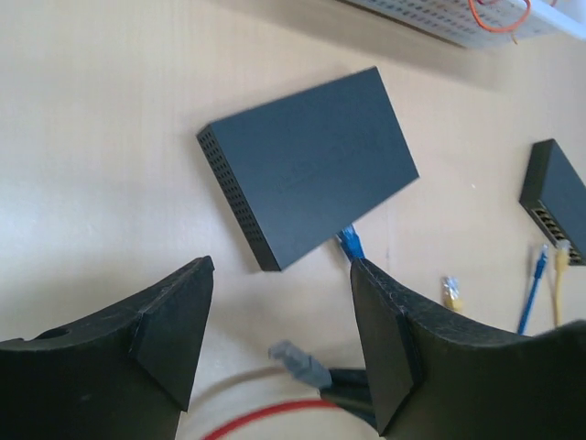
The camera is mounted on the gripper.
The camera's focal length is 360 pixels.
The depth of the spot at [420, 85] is 0.357 m.
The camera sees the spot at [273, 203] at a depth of 0.224 m.
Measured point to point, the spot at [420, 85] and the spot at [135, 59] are 0.268 m apart.
